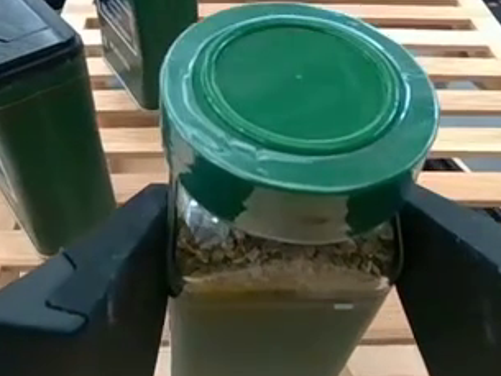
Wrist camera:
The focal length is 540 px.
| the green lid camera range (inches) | 3.2 |
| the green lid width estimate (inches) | 1.6 |
